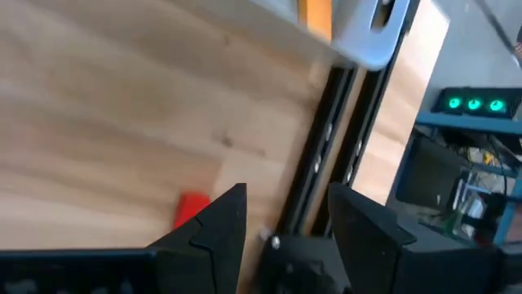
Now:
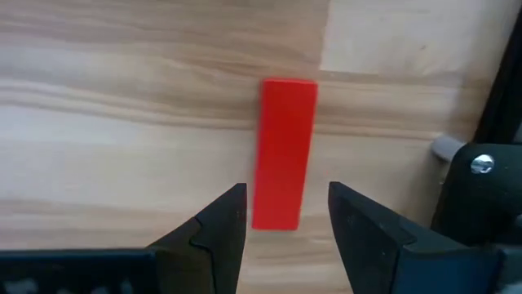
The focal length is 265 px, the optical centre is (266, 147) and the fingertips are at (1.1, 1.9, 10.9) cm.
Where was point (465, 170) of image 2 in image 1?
[269, 247]
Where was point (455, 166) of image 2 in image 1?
[266, 244]
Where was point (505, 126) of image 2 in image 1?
[287, 224]
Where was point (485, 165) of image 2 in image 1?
[278, 243]
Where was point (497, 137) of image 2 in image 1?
[283, 230]
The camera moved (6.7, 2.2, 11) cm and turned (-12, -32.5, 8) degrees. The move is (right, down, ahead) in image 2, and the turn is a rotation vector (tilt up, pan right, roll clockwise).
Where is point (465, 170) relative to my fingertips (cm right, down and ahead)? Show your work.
In image 1: (269, 247)
Lens distortion: small
Corrected for the turn = (269, 247) rotated by (12, 32.5, -8) degrees = (447, 186)
Disparity in x = 447 − 465 = -18 px
Pixels from centre = 447 − 266 = 181 px
Depth = (focal length × move right − pixels from centre × move ahead) ÷ disparity = (265 × 6.7 − 181 × 11) ÷ (-18) = (1775.5 − 1991) ÷ (-18) = -215.5 ÷ (-18) = 12.0 cm
Right of the camera = (x − centre x) × depth ÷ focal length = (465 − 266) × 12.0 ÷ 265 = 9.0 cm
Down from the camera = (y − centre y) × depth ÷ focal length = (170 − 147) × 12.0 ÷ 265 = 1.0 cm
Offset = (right, down, depth) − fingertips = (9.0, 1.0, 12.0) − (1.1, 1.9, 10.9) = (7.9, -0.9, 1.1) cm
Would closing now pinch that exact spot? no
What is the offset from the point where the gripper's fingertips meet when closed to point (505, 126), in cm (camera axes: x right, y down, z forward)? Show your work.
In image 1: (287, 224)
Lens distortion: small, but the parallax is too slight for a reliable depth
Depth ≈ 13.0 cm
Right of the camera ≈ 11.9 cm
Down from the camera ≈ -1.1 cm
Offset = (right, down, depth) − fingertips = (11.9, -1.1, 13.0) − (1.1, 1.9, 10.9) = (10.8, -3.0, 2.1) cm
Would closing now pinch that exact spot? no
